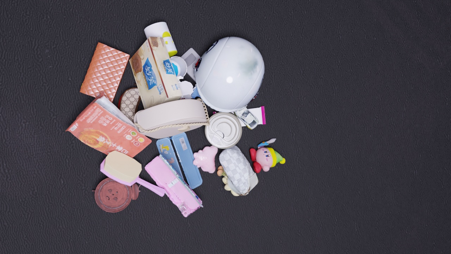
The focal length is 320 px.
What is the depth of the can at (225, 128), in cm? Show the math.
Edge pixels: (204, 129), (242, 129)
Real size: about 13.4 cm
Size in the image = 242 - 204 = 38 px
Distance = focal length * real size / size in the image = 320 * 13.4 / 38 = 112.8 cm
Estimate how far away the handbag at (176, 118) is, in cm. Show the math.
Edge pixels: (137, 128), (206, 107)
Real size: about 23.0 cm
Size in the image = sqrt((206 - 137)^2 + (128 - 107)^2) = 72 px
Distance = focal length * real size / size in the image = 320 * 23.0 / 72 = 102.2 cm
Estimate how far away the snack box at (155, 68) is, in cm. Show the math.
Edge pixels: (148, 37), (168, 101)
Real size: about 21.8 cm
Size in the image = sqrt((168 - 148)^2 + (101 - 37)^2) = 67 px
Distance = focal length * real size / size in the image = 320 * 21.8 / 67 = 104.1 cm
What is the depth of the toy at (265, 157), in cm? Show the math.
Edge pixels: (254, 172), (284, 158)
Real size: about 12.3 cm
Size in the image = sqrt((284 - 254)^2 + (172 - 158)^2) = 33 px
Distance = focal length * real size / size in the image = 320 * 12.3 / 33 = 119.3 cm
